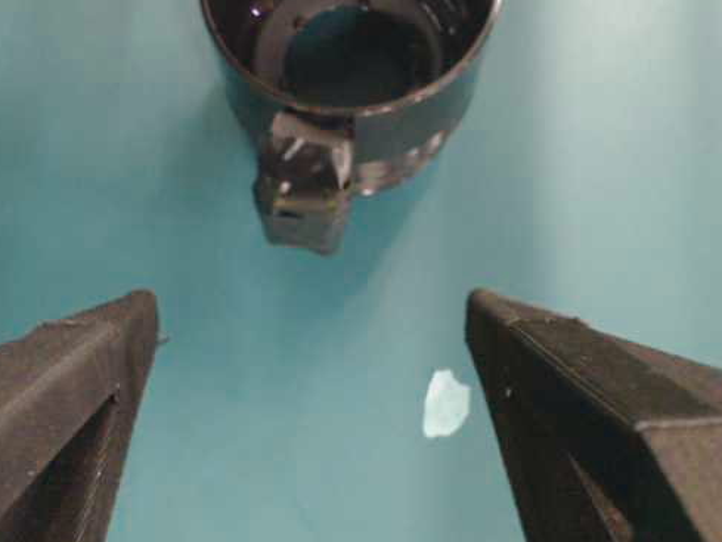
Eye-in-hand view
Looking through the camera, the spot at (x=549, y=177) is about 0.28 meters away.
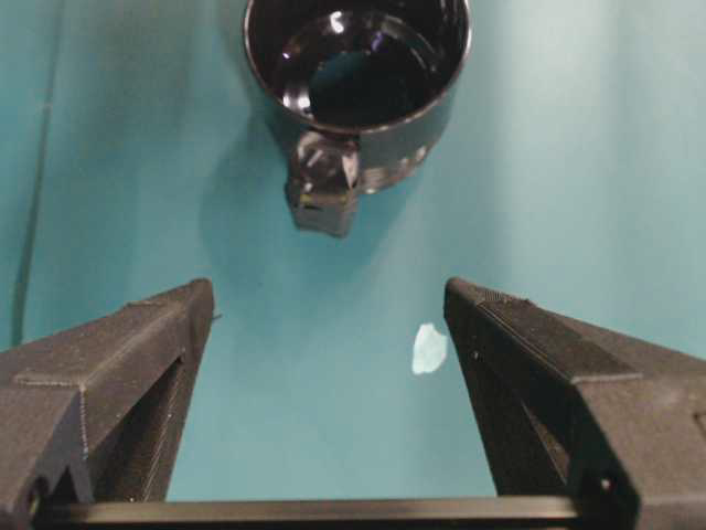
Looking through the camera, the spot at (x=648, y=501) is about 0.07 meters away.
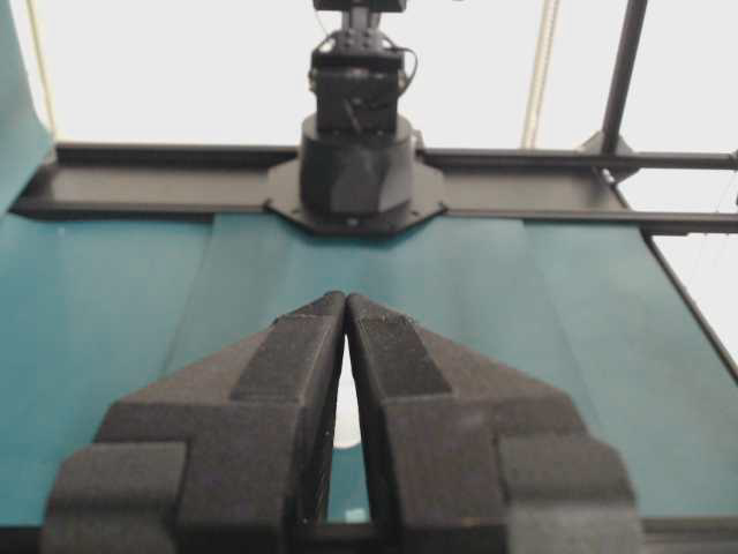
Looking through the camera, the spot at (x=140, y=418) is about 0.09 meters away.
